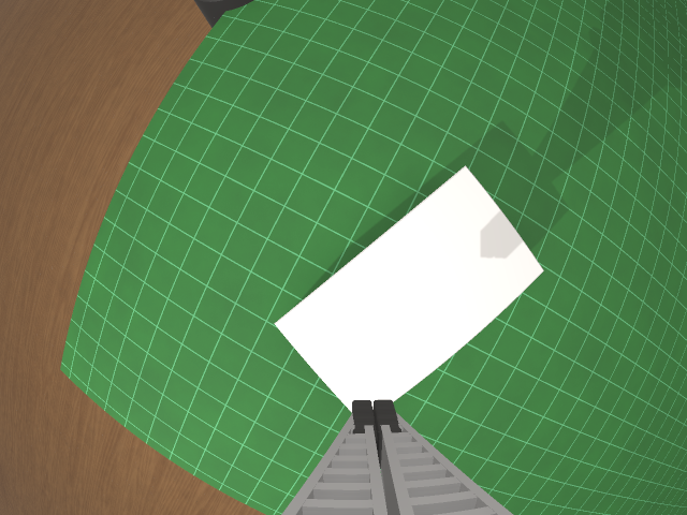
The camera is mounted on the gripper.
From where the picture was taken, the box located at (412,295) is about 19.8cm away.
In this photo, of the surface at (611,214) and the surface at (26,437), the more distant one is the surface at (26,437).
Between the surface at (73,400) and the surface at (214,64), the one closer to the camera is the surface at (214,64).
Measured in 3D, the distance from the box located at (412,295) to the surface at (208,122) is 21.5cm.
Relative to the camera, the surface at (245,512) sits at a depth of 104.5cm.
